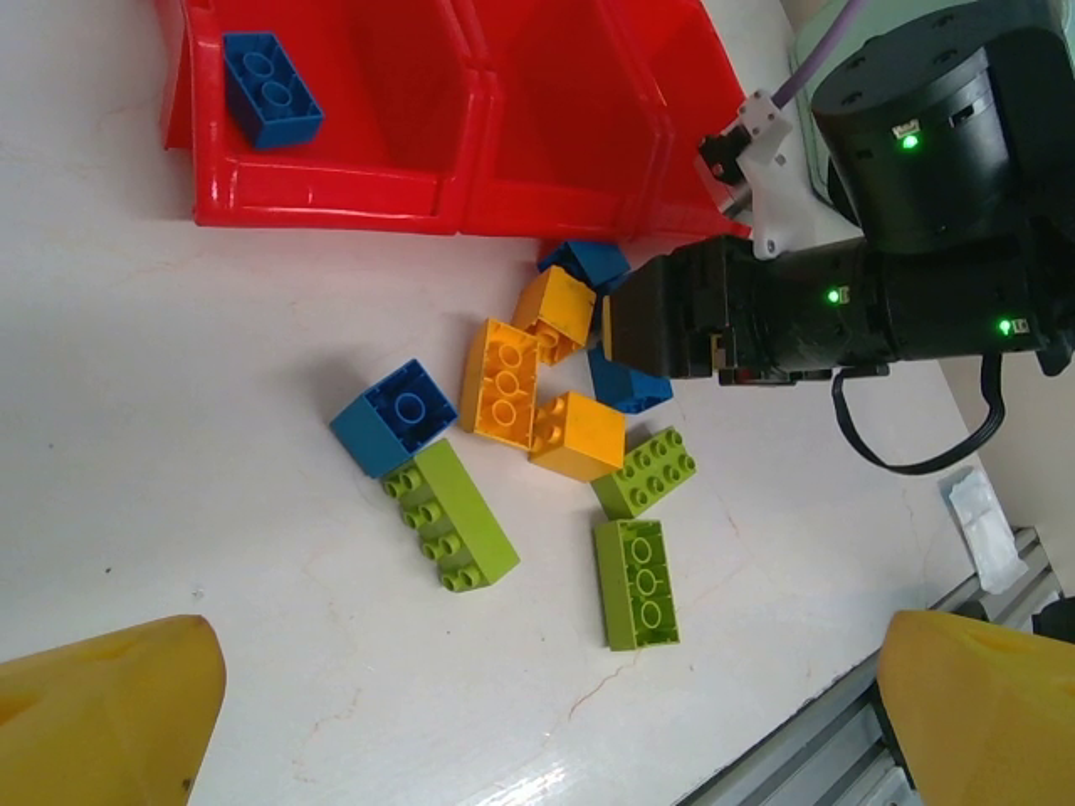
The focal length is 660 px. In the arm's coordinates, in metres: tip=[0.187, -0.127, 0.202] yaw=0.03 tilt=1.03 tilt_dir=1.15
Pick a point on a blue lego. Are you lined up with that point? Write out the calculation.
Blue lego: at (271, 86)
Where the gripper would land if lowered vertically: (240, 684)
Error right in the image ≈ -0.038 m, after correcting for the viewing angle (in raw pixels, the point is right of the landing spot)
Error up in the image ≈ 0.245 m
Image right, in the arm's axes = (cos(yaw), sin(yaw)) = (cos(0.03), sin(0.03)) = (1.000, 0.030)
Image up, in the arm's axes = (-sin(yaw), cos(yaw)) = (-0.030, 1.000)
Move = error right × image right + error up × image up = -0.038 × (1.000, 0.030) + 0.245 × (-0.030, 1.000) = (-0.045, 0.244) m
New position = tip + move = (0.187, -0.127) + (-0.045, 0.244) = (0.142, 0.117) m
Length of the move = √((-0.045)² + 0.244²) = 0.248 m
Lined up (within 0.02 m)? 0.248 ≥ 0.02, so no
